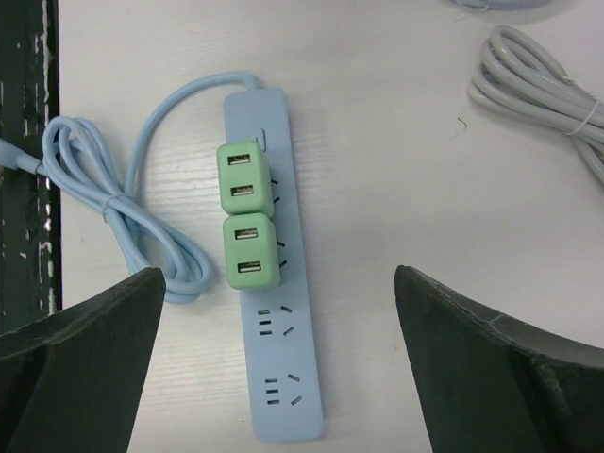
Under 10 centimeters from the camera, pixel (418, 216)? Format: JSON
=> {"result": false}
Could you estimate how far pixel (409, 162) is from the camera, in cm? Format: JSON
=> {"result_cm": 29.6}
Tell me the distance from the viewpoint to pixel (298, 216). Answer in cm. Format: JSON
=> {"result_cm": 26.6}
Do you think pixel (107, 205) or pixel (93, 300) is closer to the camera? Format: JSON
=> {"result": "pixel (93, 300)"}
What's the distance to pixel (502, 111) from the camera position, in cm? Format: JSON
=> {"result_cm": 28.6}
Tell me the distance from the viewpoint to pixel (117, 261). Answer in cm. Format: JSON
=> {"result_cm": 29.4}
Say how far pixel (117, 261) is from pixel (409, 162). Answer in cm. Format: JSON
=> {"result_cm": 22.5}
